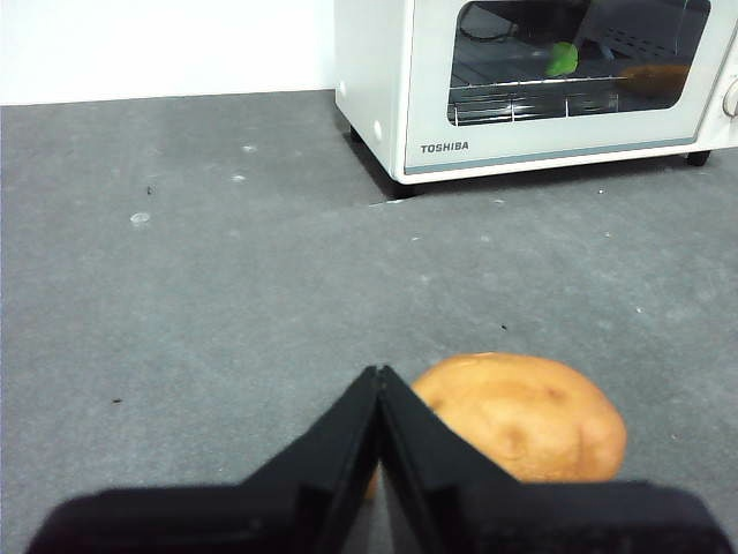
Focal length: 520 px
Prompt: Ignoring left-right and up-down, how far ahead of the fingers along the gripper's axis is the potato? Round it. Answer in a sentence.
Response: For the fingertips to be even with the potato, the arm must advance 6 cm.

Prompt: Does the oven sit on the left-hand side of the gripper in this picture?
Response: no

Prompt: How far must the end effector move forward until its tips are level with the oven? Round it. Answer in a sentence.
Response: Depth-wise, along the approach, the oven lies in front of the fingers by 32 cm.

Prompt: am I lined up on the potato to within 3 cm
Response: no

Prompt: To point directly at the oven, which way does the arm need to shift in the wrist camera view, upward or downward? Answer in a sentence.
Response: In the camera picture, the vertical way to aim at the oven is up.

